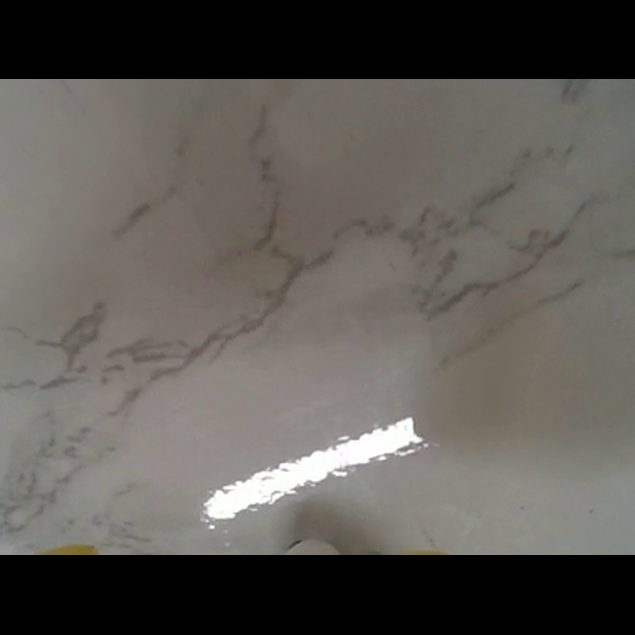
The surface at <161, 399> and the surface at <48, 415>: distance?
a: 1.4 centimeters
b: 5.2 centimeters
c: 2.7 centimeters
c: 2.7 centimeters
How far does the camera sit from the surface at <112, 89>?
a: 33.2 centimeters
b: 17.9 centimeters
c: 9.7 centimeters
c: 9.7 centimeters
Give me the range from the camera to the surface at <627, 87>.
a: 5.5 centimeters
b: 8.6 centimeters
b: 8.6 centimeters
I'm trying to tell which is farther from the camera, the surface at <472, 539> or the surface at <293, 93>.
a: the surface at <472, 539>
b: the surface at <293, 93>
a: the surface at <472, 539>
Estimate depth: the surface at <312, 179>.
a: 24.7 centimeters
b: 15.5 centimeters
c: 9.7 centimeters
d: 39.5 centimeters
c: 9.7 centimeters
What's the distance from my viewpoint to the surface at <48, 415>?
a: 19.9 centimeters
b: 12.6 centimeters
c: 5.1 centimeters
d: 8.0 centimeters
b: 12.6 centimeters
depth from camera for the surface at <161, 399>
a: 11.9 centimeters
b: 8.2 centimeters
a: 11.9 centimeters
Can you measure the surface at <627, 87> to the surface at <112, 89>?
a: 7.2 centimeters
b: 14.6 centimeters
a: 7.2 centimeters
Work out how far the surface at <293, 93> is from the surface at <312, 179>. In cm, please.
1.3 centimeters
